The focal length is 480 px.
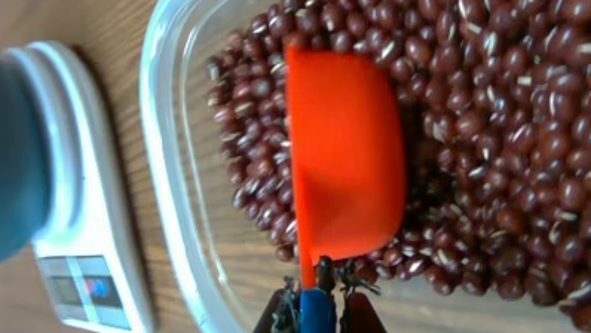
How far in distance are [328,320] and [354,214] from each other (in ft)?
0.15

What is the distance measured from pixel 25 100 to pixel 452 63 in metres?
0.29

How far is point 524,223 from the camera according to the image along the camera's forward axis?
113mm

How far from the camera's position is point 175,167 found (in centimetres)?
15.2

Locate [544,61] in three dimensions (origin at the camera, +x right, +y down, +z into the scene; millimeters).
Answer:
(52, -22, 96)

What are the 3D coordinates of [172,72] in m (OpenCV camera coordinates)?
(-0.036, -0.028, 0.147)

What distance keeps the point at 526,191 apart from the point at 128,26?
0.27 meters

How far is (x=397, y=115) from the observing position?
0.424 feet

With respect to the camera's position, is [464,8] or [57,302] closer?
[464,8]

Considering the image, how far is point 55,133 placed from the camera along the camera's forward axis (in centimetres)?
31.8

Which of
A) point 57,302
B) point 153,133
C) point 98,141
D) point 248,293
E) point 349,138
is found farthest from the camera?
point 57,302

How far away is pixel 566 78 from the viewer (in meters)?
0.09

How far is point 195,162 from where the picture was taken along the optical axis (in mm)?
278

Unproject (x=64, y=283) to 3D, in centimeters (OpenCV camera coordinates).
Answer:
(-18.4, 9.3, 40.8)

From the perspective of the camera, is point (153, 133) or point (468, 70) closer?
point (468, 70)

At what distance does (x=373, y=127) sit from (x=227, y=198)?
0.15 meters

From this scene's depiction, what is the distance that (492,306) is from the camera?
160mm

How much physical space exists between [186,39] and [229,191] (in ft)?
0.41

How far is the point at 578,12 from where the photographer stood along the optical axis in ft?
0.28

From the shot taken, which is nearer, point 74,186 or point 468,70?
point 468,70

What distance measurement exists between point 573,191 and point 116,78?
299 millimetres

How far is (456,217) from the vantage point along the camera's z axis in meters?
0.13

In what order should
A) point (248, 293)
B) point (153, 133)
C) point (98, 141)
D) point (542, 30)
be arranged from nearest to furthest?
point (542, 30), point (153, 133), point (248, 293), point (98, 141)
